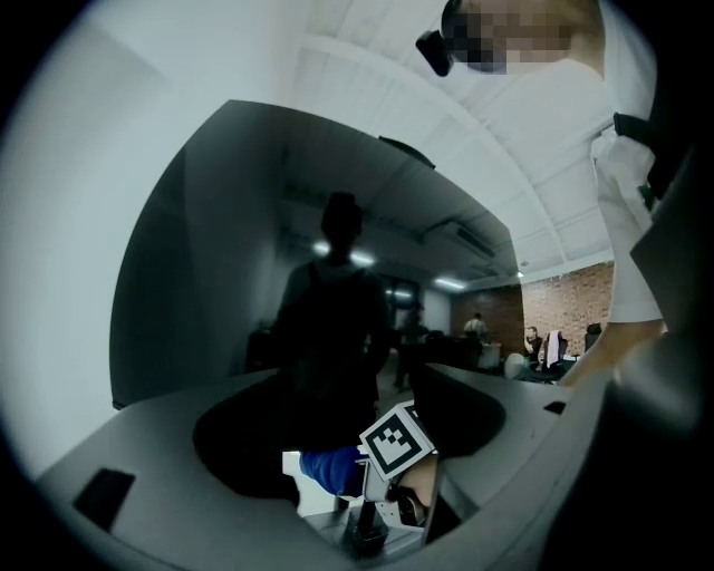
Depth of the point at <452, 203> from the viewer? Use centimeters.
About 205.0 cm.
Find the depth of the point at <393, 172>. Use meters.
About 1.713 m.
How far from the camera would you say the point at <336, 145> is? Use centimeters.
About 142.5 cm.
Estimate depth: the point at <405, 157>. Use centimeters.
About 150.0 cm.
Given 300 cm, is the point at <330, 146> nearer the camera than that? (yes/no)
Yes.
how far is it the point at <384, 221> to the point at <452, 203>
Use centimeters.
About 108.3 cm.
